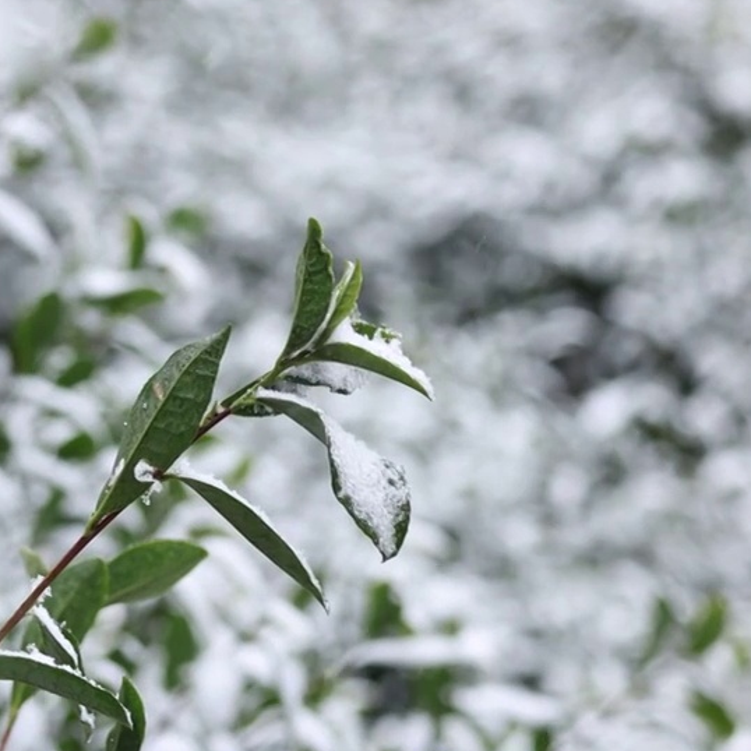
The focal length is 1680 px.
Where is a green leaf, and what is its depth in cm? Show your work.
Position in the image: (164, 419)
Edge pixels: (92, 522), (222, 330)
Size in pixels = √((222 - 92)² + (522 - 330)²) = 232 px
True size ≈ 4.7 cm
Distance = focal length × true size / size in pixels = 1680 × 4.7 / 232 = 34.0 cm
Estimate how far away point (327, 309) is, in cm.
35.3
